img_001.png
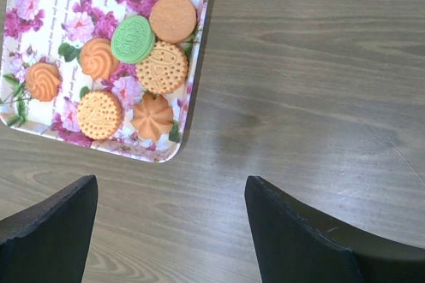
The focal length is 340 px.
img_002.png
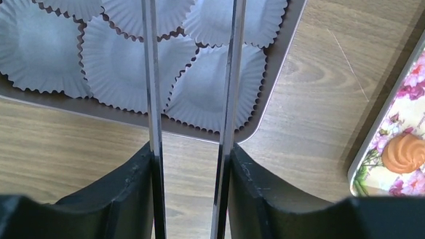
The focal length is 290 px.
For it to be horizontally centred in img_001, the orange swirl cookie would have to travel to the right.
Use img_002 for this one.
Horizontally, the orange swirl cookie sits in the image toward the right.
